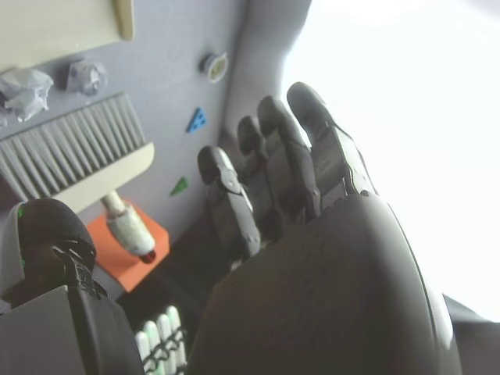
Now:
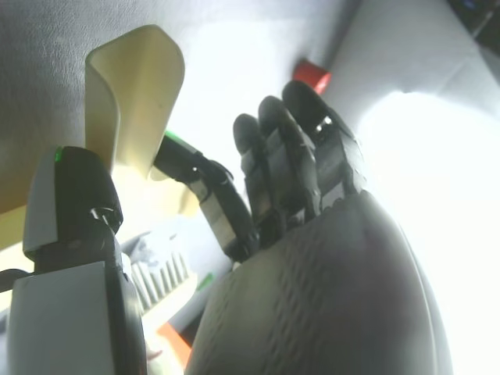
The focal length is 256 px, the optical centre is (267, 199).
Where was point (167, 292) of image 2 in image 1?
[123, 155]
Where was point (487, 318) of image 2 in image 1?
[442, 187]
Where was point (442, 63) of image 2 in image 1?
out of view
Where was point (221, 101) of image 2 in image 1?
out of view
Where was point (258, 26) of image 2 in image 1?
out of view
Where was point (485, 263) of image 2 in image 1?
[437, 123]
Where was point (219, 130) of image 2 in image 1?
out of view
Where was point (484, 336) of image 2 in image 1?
[440, 208]
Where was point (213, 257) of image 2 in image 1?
[181, 156]
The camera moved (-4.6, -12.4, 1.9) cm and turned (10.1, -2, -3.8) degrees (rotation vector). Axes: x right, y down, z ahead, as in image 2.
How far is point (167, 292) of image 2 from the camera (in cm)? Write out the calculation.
In image 1: (123, 155)
Lens distortion: small
Without the rotation = (123, 155) rotated by (-10.1, 2, 3.8) degrees = (139, 192)
Disparity in y = 192 - 292 = -100 px
Pixels from centre = 192 - 199 = -7 px
Depth = (focal length · move down - pixels from centre · move ahead) / disparity = (256 · (-12.4) - (-7) · 1.9) / (-100) = (-3174.4 - (-13.3)) / (-100) = -3161.1 / (-100) = 31.6 cm
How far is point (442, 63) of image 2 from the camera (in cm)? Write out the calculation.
In image 1: out of view, so can't triangulate
Depth by eye ≈ 24.9 cm
